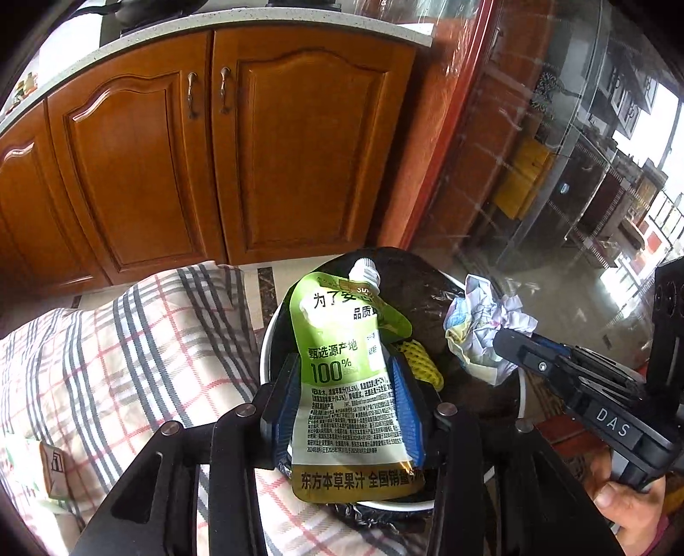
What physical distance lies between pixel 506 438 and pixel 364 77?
644mm

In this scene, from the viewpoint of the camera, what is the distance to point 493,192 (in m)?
0.418

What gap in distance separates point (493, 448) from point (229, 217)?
719 mm

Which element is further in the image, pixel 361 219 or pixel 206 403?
pixel 361 219

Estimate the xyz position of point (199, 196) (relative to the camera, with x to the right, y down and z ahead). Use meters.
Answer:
(-0.362, -0.241, 0.551)

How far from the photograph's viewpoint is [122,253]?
0.571 metres

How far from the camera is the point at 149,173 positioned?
44.7 cm

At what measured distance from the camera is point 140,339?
162 millimetres

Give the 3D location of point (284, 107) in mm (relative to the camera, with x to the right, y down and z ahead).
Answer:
(-130, -400, 455)

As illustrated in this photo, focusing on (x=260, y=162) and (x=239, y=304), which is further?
(x=260, y=162)

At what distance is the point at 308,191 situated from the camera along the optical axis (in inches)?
25.76

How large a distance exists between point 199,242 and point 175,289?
1.780 ft

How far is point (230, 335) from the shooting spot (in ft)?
0.694

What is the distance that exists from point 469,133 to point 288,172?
1.413ft

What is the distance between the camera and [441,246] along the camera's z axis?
1.992ft

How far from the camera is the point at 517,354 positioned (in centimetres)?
11.9

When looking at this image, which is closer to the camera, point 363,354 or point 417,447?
point 417,447

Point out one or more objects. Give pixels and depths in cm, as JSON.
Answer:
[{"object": "trash bin", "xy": [267, 342], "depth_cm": 15.1}, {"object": "green juice pouch", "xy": [346, 384], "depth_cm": 11.4}]
